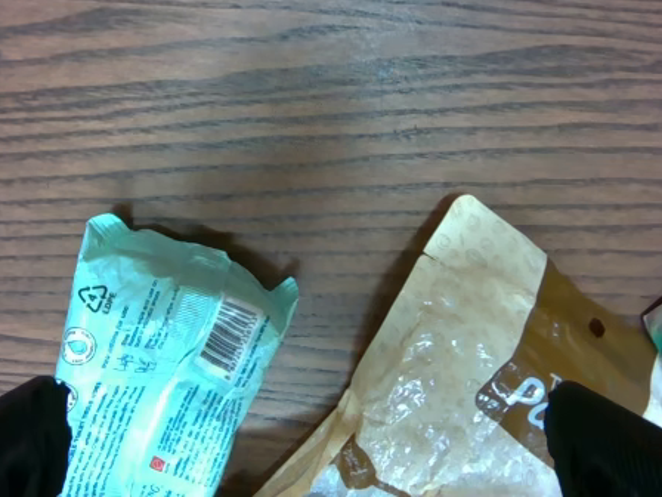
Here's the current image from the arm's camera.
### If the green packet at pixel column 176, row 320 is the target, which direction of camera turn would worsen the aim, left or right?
right

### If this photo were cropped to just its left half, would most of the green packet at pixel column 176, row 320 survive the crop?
yes

